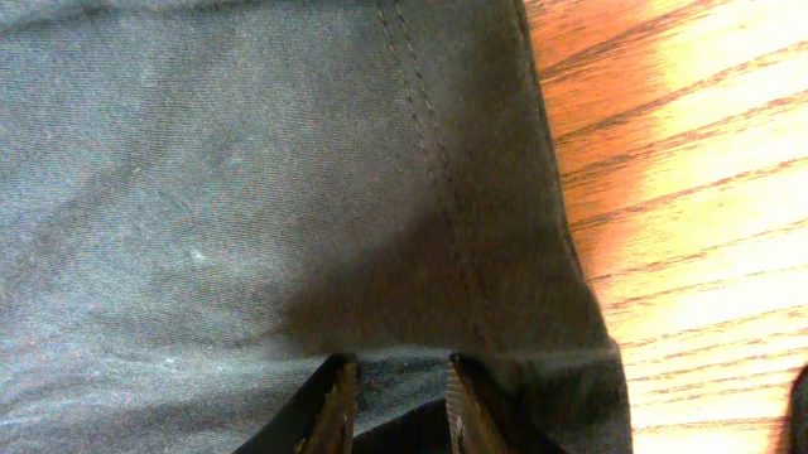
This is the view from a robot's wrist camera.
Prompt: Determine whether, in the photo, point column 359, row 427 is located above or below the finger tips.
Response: Point column 359, row 427 appears below the finger tips in the photo.

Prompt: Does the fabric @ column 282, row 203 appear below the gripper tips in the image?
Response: No.

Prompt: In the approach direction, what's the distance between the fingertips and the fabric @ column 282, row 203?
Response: About 0.9 cm.

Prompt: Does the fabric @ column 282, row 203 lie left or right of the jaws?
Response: It's left for the fabric @ column 282, row 203.

